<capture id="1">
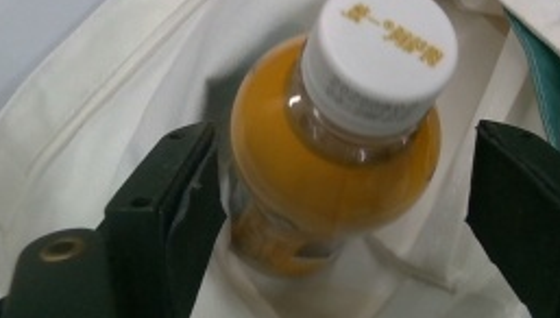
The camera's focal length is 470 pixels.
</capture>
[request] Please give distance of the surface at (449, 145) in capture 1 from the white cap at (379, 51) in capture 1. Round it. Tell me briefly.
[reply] Somewhere around 0.19 m.
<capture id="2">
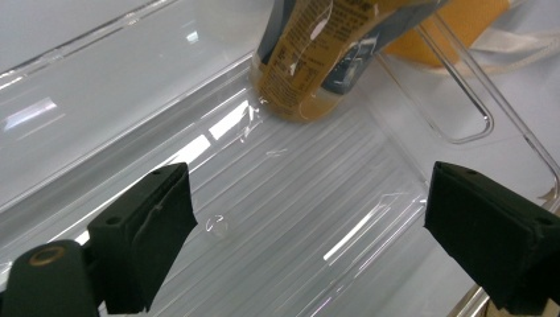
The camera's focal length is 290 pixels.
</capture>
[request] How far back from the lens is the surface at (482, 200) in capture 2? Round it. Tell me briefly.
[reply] Estimated at 0.07 m.
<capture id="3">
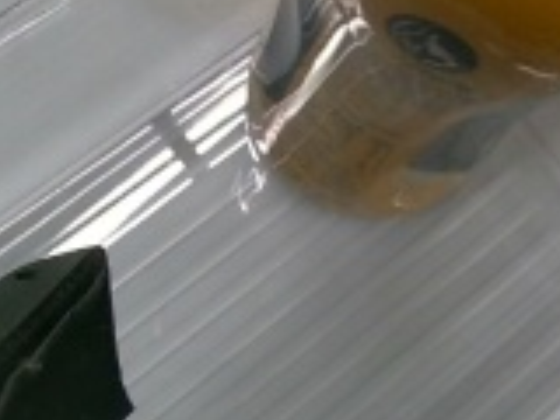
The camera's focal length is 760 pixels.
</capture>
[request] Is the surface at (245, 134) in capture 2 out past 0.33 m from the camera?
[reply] no
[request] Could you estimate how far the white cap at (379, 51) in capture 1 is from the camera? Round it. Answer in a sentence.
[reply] The white cap at (379, 51) in capture 1 sits about 0.09 m away.
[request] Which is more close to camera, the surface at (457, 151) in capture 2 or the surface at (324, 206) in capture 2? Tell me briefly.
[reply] The surface at (324, 206) in capture 2.
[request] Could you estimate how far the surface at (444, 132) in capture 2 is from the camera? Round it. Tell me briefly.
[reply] Close to 0.21 m.
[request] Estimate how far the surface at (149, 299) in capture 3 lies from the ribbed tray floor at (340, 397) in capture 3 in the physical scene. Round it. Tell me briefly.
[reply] Approximately 0.05 m.
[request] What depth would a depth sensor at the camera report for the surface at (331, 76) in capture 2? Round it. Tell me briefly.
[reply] Around 0.13 m.
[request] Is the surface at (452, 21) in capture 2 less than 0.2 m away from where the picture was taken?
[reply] yes
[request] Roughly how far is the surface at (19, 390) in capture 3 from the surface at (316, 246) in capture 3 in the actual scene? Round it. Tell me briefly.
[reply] Straight line: 0.13 m.
